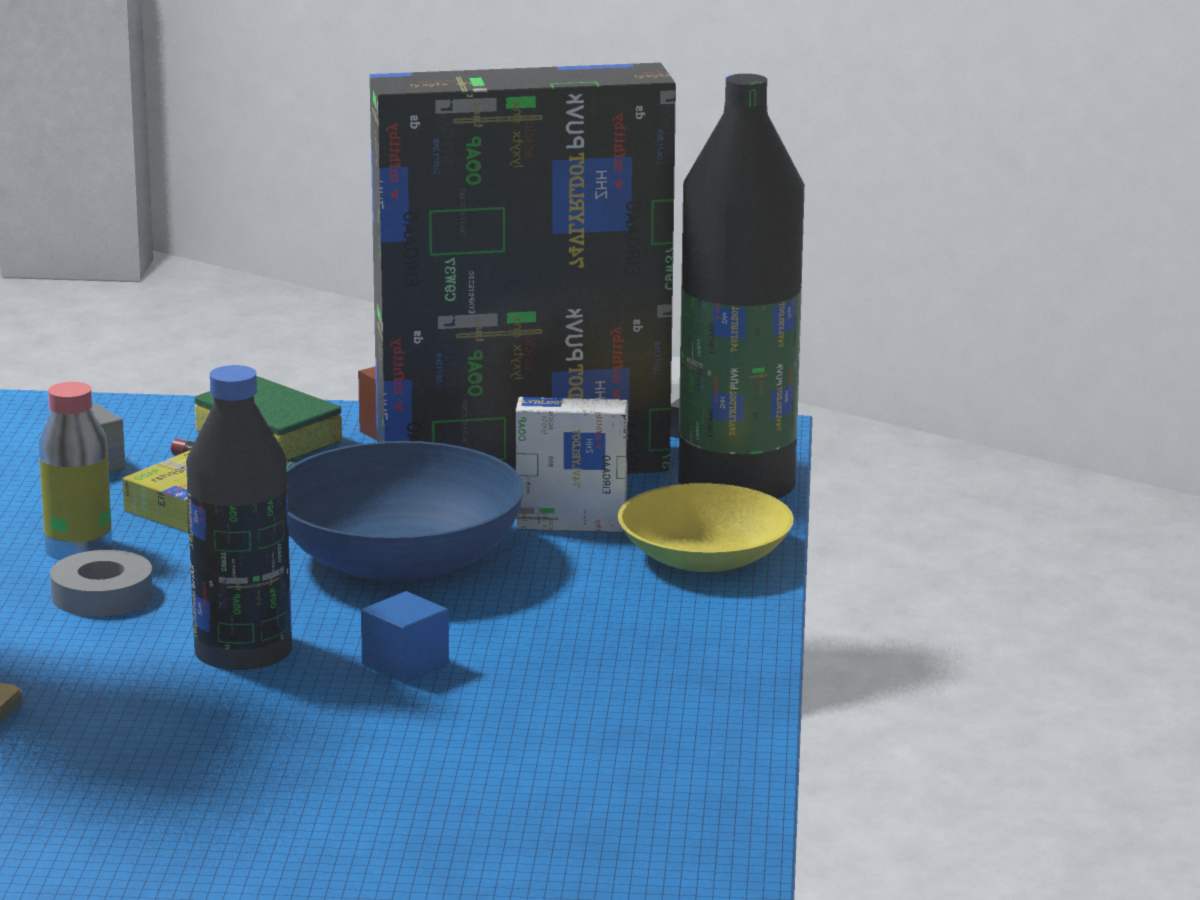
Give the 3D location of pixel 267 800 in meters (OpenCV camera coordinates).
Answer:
(-0.201, 0.212, 1.998)

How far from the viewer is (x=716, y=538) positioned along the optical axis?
7.745 ft

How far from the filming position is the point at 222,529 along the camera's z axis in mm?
2128

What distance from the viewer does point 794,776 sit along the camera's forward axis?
2.03 meters

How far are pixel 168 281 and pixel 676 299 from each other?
95.0 cm

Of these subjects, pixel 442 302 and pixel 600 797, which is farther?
pixel 442 302

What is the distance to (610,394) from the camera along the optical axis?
96.68 inches

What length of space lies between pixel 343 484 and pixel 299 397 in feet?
0.60

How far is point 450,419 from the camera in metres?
2.44

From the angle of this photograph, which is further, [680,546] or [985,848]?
[985,848]

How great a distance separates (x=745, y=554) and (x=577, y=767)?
296 millimetres

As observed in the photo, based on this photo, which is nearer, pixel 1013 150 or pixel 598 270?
pixel 598 270

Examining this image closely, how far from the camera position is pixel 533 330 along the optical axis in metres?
2.43

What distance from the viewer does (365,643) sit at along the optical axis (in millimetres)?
2165

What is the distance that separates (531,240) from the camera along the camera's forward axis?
7.874ft

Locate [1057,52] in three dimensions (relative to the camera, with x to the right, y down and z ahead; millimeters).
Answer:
(638, -554, 4602)

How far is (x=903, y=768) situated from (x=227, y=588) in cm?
189.4

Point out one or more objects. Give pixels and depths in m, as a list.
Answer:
- box (523, 250): 2.402 m
